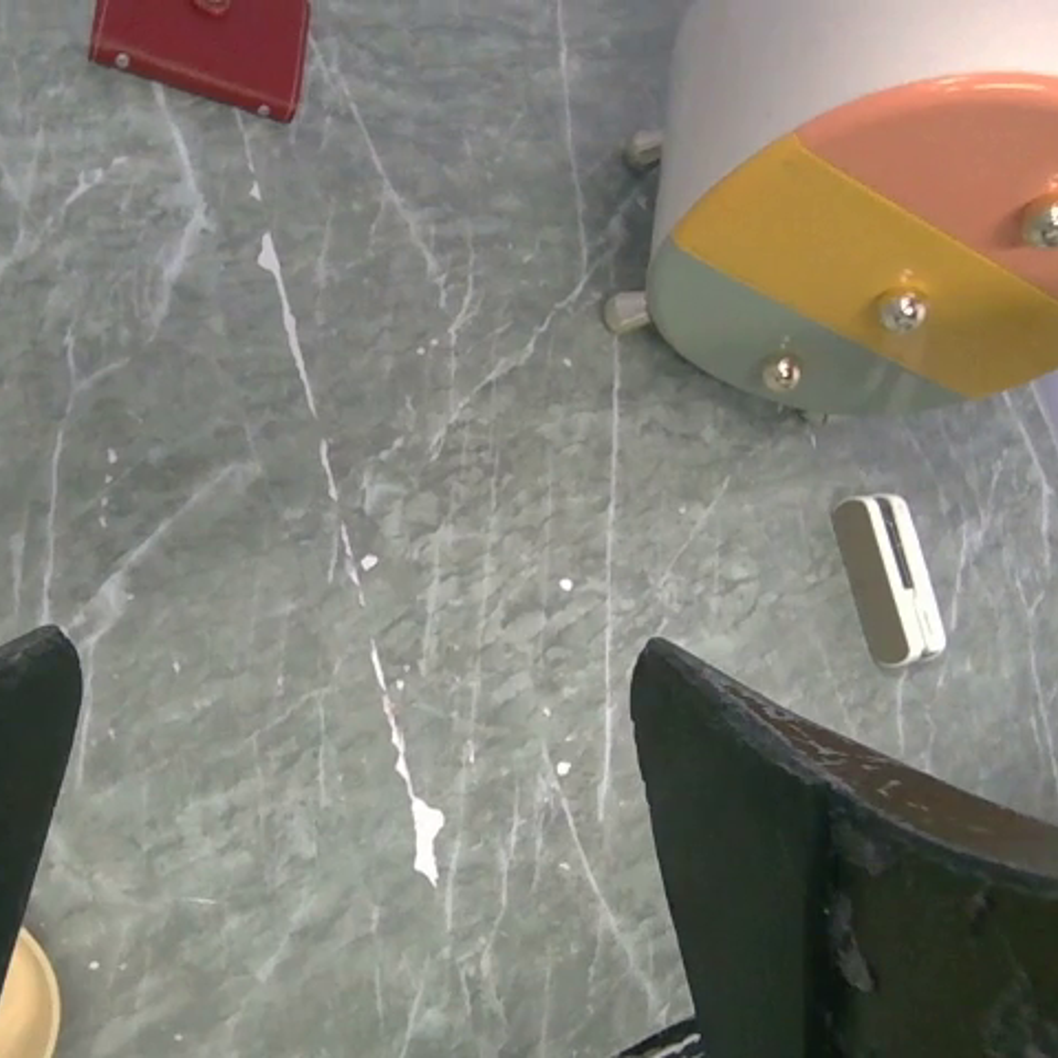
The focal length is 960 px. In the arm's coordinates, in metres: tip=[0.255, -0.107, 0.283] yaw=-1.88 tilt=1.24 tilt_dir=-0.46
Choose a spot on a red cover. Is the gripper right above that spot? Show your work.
Red cover: at (214, 45)
Where the gripper would land: (103, 770)
Gap right in the image ~ 0.013 m
Gap up in the image ~ 0.358 m
Image right, in the arm's axes = (cos(yaw), sin(yaw)) = (cos(-1.88), sin(-1.88)) = (-0.304, -0.953)
Image up, in the arm's axes = (-sin(yaw), cos(yaw)) = (0.953, -0.304)
Move = gap right * image right + gap up * image up = 0.013 * (-0.304, -0.953) + 0.358 * (0.953, -0.304) = (0.337, -0.121) m
Target = tip + move = (0.255, -0.107) + (0.337, -0.121) = (0.592, -0.228) m
Distance to move = sqrt(0.337**2 + (-0.121)**2) = 0.358 m
Lined up (within 0.02 m)? 0.358 >= 0.02, so no
